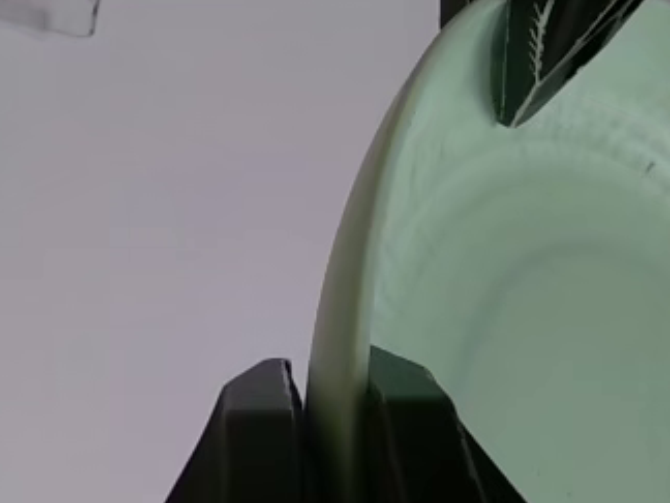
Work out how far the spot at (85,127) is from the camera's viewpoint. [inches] 22.0 inches
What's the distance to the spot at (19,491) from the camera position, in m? 0.497 meters
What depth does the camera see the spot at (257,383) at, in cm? 8.2 centimeters
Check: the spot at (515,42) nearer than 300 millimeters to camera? yes
